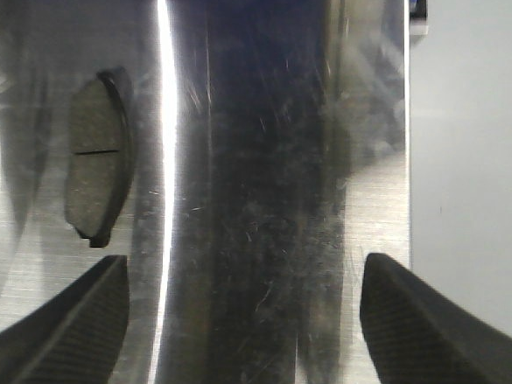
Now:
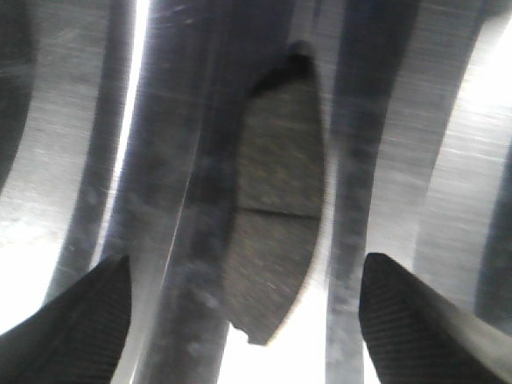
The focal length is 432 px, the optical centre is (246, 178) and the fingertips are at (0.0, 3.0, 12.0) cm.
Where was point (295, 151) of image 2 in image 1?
[98, 114]
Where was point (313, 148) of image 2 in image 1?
[108, 111]
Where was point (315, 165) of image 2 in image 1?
[111, 120]
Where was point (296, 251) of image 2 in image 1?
[105, 172]
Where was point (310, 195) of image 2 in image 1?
[110, 138]
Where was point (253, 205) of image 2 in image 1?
[78, 148]
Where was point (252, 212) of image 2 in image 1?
[78, 154]
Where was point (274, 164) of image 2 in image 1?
[87, 123]
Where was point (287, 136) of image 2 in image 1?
[93, 107]
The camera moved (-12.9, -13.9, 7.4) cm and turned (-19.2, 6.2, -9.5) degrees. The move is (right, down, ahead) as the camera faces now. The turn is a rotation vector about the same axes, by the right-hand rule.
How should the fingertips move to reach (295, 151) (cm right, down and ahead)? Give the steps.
Match in image 1: (98, 114)
Lens distortion: small
Corrected for the turn = (98, 114) rotated by (19.2, -6.2, 9.5) degrees = (48, -89)
Disparity in x = 48 - 295 = -247 px
Pixels from centre = 48 - 246 = -198 px
Depth = (focal length * move right - pixels from centre * move ahead) / disparity = (432 * (-12.9) - (-198) * 7.4) / (-247) = (-5572.8 - (-1465.2)) / (-247) = -4107.6 / (-247) = 16.6 cm
Right of the camera = (x - centre x) * depth / focal length = (295 - 246) * 16.6 / 432 = 1.9 cm
Down from the camera = (y - centre y) * depth / focal length = (151 - 178) * 16.6 / 432 = -1.0 cm
Offset = (right, down, depth) - fingertips = (1.9, -1.0, 16.6) - (0.0, 3.0, 12.0) = (1.9, -4.0, 4.6) cm
Between the fingers? no
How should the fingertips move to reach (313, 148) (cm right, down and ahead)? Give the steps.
Match in image 1: (108, 111)
Lens distortion: small
Corrected for the turn = (108, 111) rotated by (19.2, -6.2, 9.5) degrees = (61, -90)
Disparity in x = 61 - 313 = -252 px
Pixels from centre = 61 - 246 = -185 px
Depth = (focal length * move right - pixels from centre * move ahead) / disparity = (432 * (-12.9) - (-185) * 7.4) / (-252) = (-5572.8 - (-1369)) / (-252) = -4203.8 / (-252) = 16.7 cm
Right of the camera = (x - centre x) * depth / focal length = (313 - 246) * 16.7 / 432 = 2.6 cm
Down from the camera = (y - centre y) * depth / focal length = (148 - 178) * 16.7 / 432 = -1.2 cm
Offset = (right, down, depth) - fingertips = (2.6, -1.2, 16.7) - (0.0, 3.0, 12.0) = (2.6, -4.2, 4.7) cm
Between the fingers? no
